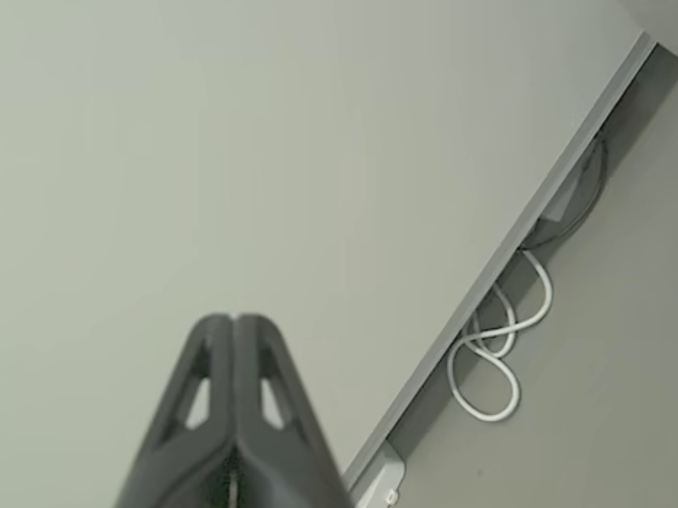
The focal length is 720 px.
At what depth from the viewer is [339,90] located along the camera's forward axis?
720 millimetres

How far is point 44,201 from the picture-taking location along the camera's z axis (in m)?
0.709

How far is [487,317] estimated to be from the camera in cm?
94.8

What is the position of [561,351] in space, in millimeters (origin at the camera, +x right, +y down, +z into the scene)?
(237, 108, 805)

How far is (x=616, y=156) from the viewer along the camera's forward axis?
2.784ft

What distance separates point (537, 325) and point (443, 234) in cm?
16.0

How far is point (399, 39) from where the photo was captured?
710mm

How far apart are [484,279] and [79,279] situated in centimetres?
46.1

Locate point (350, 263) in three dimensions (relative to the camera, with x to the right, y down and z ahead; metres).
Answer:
(0.010, 0.012, 0.810)

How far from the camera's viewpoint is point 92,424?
0.848 m

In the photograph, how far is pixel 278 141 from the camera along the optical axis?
2.397 feet

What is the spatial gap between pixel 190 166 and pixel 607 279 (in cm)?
45.1

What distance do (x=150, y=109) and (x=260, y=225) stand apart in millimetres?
169

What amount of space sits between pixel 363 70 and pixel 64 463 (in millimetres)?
605

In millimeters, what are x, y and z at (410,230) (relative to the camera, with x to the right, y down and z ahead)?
(74, -25, 805)

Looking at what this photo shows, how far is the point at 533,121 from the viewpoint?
776mm

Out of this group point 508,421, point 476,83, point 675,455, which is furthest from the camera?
point 508,421

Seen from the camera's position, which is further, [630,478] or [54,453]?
[54,453]

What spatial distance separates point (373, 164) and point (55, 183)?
33.0 cm

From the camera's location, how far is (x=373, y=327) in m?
0.855

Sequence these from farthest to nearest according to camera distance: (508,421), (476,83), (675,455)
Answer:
(508,421) > (476,83) > (675,455)

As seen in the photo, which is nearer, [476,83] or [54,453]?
[476,83]

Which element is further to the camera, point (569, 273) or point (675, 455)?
point (569, 273)
